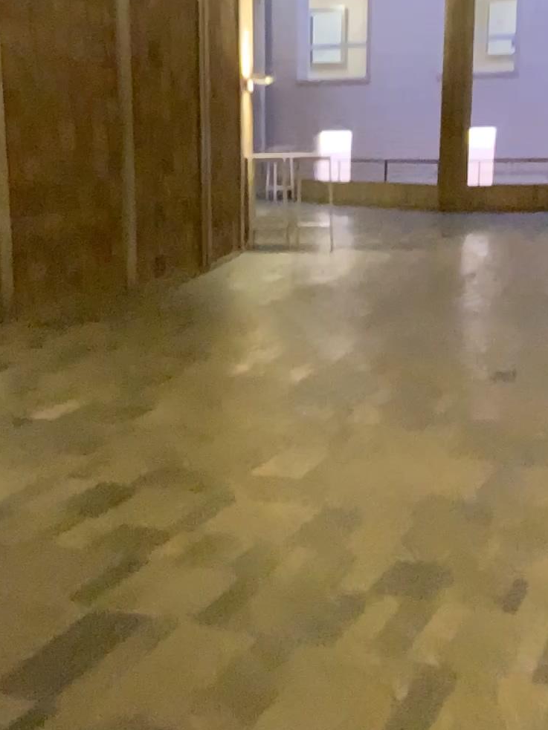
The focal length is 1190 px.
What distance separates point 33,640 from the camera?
342cm

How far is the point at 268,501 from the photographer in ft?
15.4

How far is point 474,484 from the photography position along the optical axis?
4910 mm

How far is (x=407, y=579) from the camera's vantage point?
154 inches

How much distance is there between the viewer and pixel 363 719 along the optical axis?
9.75 feet

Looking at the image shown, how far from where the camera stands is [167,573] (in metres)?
3.95

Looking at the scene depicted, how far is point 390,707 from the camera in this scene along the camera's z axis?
303cm

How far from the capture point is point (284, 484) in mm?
4914
